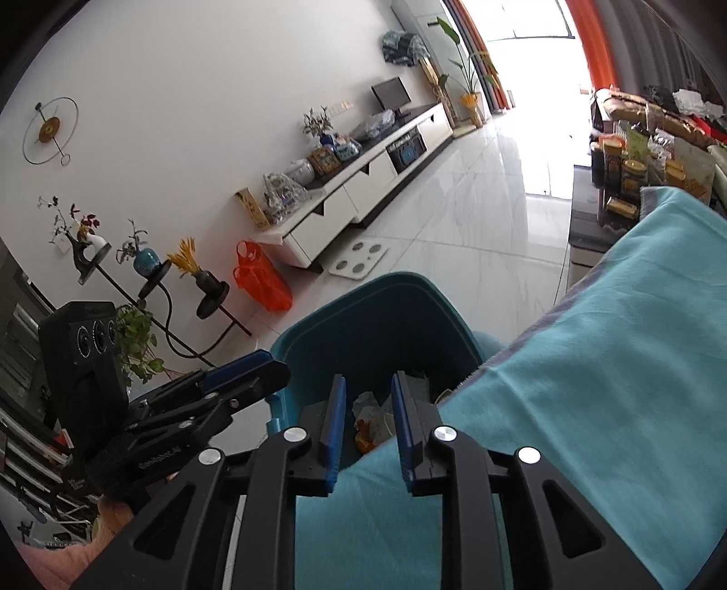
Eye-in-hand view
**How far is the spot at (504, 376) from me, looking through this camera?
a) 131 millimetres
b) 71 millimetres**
a) 131 millimetres

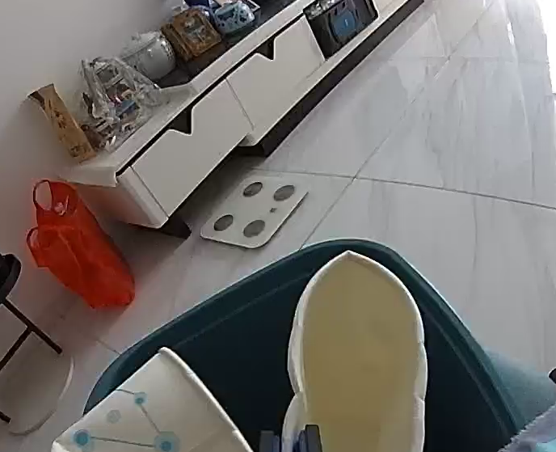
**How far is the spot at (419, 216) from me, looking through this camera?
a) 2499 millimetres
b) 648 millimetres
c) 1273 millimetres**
c) 1273 millimetres

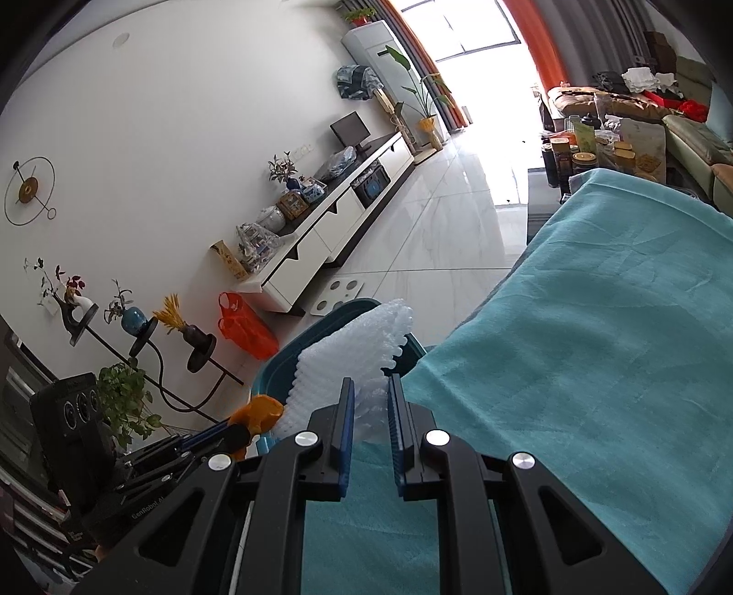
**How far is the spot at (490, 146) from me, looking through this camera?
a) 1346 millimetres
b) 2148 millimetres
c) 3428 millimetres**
b) 2148 millimetres

